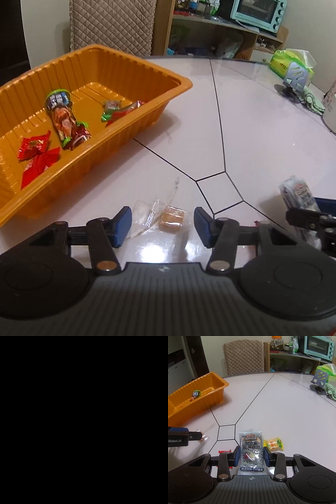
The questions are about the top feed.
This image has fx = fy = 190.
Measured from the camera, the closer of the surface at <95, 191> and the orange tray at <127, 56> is the surface at <95, 191>.
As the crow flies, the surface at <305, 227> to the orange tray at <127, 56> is 323 mm.
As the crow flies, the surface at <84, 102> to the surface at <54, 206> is 176 mm.
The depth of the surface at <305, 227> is 144 mm.
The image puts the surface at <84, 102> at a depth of 275 mm.
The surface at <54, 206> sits 176 mm from the camera.
